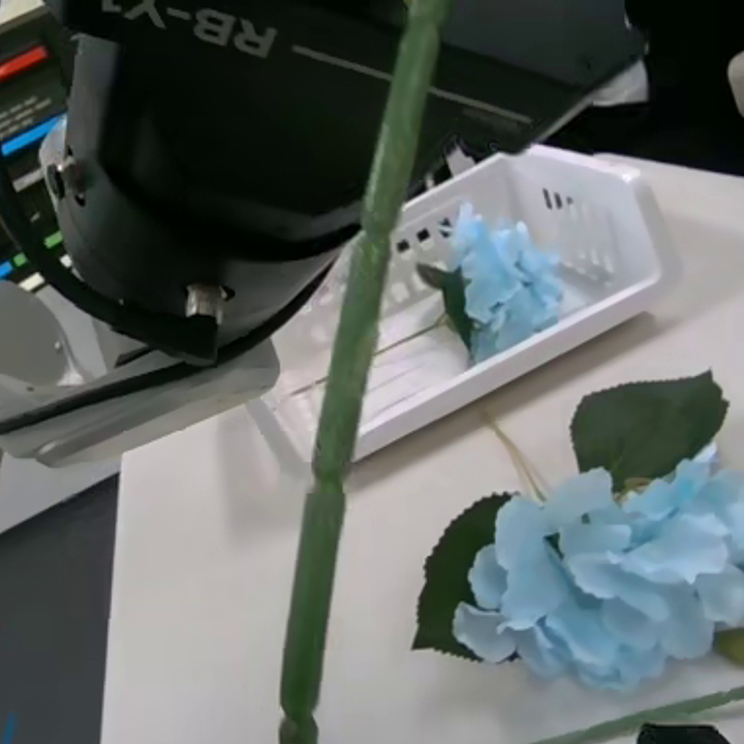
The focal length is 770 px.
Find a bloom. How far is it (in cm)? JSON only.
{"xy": [588, 584], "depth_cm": 37.7}
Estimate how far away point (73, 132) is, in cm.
18.0
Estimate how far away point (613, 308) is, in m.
0.61
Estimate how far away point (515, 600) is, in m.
0.40
